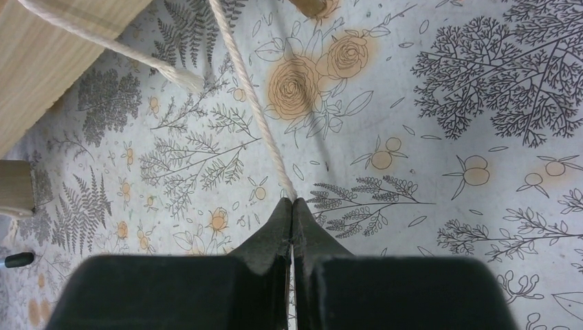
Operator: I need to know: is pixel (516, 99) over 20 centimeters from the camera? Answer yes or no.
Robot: No
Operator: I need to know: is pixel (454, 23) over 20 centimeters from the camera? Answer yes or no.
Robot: No
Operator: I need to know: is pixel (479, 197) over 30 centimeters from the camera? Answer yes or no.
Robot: No
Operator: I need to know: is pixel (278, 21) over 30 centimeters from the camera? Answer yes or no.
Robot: No
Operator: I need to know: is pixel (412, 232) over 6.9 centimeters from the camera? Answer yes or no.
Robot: Yes
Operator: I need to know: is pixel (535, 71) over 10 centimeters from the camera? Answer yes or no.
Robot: Yes
